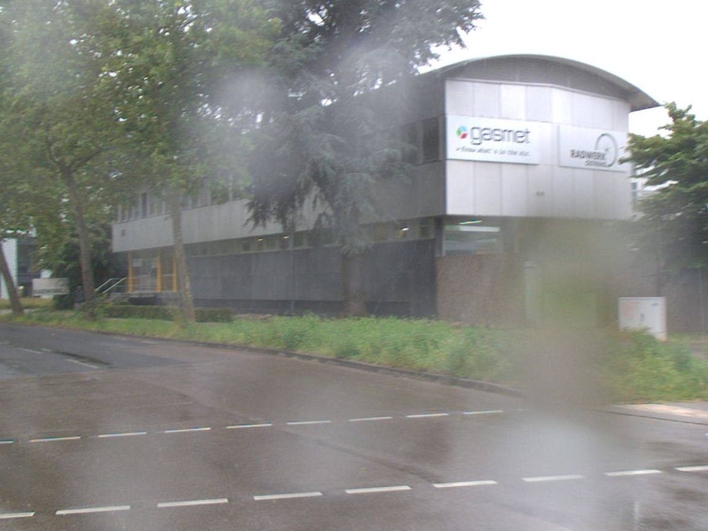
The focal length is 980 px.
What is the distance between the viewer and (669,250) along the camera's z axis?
85.7ft

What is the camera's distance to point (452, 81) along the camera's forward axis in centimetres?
3504

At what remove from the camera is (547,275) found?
3288 cm

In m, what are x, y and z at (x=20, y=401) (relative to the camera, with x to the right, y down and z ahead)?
(-2.20, 0.85, 6.69)

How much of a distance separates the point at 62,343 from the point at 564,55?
107ft

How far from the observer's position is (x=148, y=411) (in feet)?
22.7

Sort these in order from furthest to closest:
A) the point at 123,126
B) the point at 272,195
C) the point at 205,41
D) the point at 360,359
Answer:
the point at 272,195 > the point at 123,126 > the point at 205,41 > the point at 360,359

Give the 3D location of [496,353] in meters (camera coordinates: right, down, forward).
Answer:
(2.15, 1.26, 14.68)

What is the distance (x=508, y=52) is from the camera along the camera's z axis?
35.5m

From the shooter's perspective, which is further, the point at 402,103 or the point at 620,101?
the point at 620,101

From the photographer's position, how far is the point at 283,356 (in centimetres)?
2061

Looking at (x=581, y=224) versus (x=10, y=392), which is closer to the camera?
(x=10, y=392)

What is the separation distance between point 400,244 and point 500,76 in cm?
738

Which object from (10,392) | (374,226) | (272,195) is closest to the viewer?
(10,392)

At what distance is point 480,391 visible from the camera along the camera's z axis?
1351 centimetres

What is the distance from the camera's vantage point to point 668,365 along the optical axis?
13.2 m

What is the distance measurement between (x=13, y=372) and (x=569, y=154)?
3268 centimetres

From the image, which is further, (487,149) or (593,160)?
(593,160)

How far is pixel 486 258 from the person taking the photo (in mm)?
33855

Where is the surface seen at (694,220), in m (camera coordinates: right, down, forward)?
(9.03, -1.14, 25.45)

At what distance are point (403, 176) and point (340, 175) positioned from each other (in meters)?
2.11

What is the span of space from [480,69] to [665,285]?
1083 cm

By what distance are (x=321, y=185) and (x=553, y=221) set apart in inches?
554
